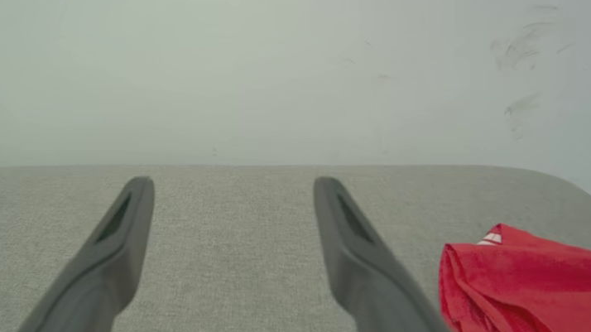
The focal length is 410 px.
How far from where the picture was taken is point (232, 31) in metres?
0.593

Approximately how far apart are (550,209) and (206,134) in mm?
470

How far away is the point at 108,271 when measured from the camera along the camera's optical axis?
0.072 metres

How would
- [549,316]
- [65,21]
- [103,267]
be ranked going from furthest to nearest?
[65,21]
[549,316]
[103,267]

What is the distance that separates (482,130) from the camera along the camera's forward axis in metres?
0.674

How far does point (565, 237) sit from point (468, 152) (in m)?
0.299

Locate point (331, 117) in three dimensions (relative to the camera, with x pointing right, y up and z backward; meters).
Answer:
(0.055, 0.078, -0.659)

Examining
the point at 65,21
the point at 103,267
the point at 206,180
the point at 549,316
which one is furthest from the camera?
the point at 65,21

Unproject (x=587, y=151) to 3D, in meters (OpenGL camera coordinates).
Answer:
(0.448, 0.024, -0.689)

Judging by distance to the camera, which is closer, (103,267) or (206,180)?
(103,267)

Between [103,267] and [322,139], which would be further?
[322,139]

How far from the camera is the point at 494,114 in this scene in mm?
662

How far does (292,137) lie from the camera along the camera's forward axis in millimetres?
673

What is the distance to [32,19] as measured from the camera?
22.42 inches

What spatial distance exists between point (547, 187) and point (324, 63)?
323 mm

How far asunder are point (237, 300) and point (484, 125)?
20.45 inches

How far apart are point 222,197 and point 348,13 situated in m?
0.333

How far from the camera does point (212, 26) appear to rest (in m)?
0.588

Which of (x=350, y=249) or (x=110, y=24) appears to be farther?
(x=110, y=24)

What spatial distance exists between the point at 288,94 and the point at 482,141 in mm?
312

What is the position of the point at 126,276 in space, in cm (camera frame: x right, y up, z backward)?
(-3.4, -2.2, -7.6)

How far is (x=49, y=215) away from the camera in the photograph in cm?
39.7

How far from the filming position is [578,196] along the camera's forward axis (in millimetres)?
488
